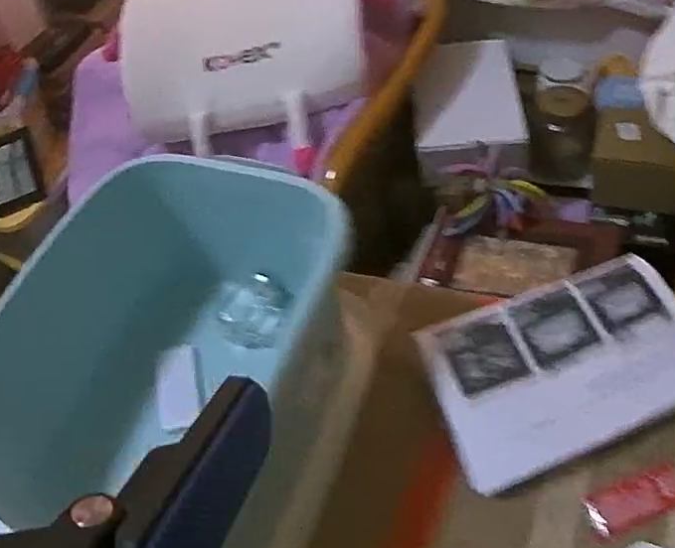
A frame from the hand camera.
Operator: closest to cam between the light blue bin at pixel (101, 438) and the white plush cushion at pixel (246, 46)?
(A) the light blue bin
(B) the white plush cushion
Robot: A
Operator: Has the printed booklet at pixel (569, 368) got more than 900mm of space between it and the camera?
(A) Yes
(B) No
Robot: B
Operator: Depth estimate for the red packet at pixel (638, 502), please.
(A) 1417mm
(B) 227mm
(C) 770mm
(D) 418mm
Robot: D
Operator: Is the white flat card at pixel (178, 390) nearer the camera than point (314, 343), or is it the reverse?
(A) the white flat card at pixel (178, 390)
(B) point (314, 343)
Robot: B
Operator: Quick one: depth of point (178, 31)?
(A) 853mm
(B) 1635mm
(C) 445mm
Robot: A
Operator: Is point (87, 375) located more distant from the camera compared to point (592, 68)?
(A) Yes
(B) No
Robot: B
Operator: What is the distance between the white plush cushion at pixel (246, 46) and the light blue bin at pixel (101, 438), measured point to point?
(A) 295mm
(B) 584mm
Robot: B
Operator: what is distance of point (140, 398) to the camera
(A) 548mm
(B) 868mm
Robot: A
